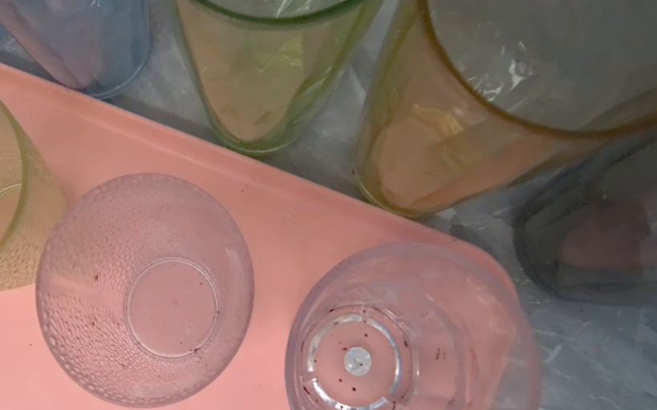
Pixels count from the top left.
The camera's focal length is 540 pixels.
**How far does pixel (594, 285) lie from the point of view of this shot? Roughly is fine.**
26 centimetres.

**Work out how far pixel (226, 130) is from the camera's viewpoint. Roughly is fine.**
27 centimetres.

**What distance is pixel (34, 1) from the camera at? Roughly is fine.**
19 centimetres.

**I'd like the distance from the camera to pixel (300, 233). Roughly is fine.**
29 centimetres.

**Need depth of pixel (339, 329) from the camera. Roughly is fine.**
28 centimetres.

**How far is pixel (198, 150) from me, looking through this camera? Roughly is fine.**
29 centimetres.

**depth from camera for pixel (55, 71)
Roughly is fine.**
26 centimetres.

